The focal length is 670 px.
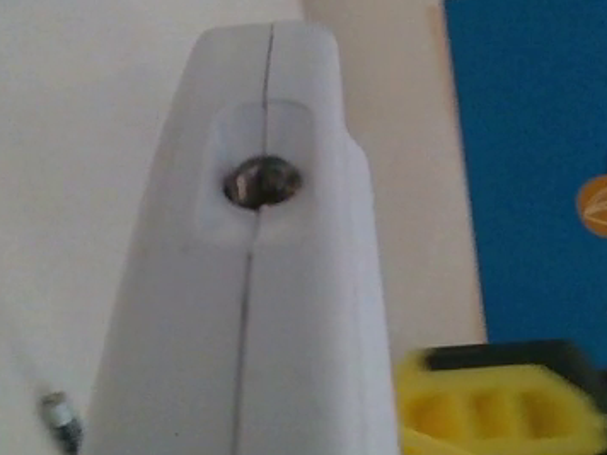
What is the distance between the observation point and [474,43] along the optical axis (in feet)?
2.236

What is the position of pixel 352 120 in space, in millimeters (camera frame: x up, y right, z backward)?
(116, 52, -724)

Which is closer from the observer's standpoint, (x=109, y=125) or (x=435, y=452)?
(x=435, y=452)

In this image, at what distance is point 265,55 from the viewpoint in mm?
78

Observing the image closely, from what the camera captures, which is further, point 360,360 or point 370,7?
point 370,7

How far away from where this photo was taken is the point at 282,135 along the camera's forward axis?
6.8 centimetres

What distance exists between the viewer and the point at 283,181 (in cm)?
6.4

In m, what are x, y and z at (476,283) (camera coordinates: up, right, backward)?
(-0.058, 0.181, -0.718)

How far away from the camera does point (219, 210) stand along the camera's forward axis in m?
0.062

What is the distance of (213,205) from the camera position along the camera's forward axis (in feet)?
0.205

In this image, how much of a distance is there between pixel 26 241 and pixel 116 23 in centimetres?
13.4

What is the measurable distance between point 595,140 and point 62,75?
1.798 feet

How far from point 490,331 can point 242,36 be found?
0.687 m

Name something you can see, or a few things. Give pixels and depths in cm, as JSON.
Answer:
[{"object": "remote control", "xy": [249, 389], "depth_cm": 5.0}]

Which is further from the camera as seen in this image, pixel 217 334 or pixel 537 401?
pixel 537 401

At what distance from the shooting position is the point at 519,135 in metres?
0.685

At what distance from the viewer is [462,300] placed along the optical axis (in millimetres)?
725
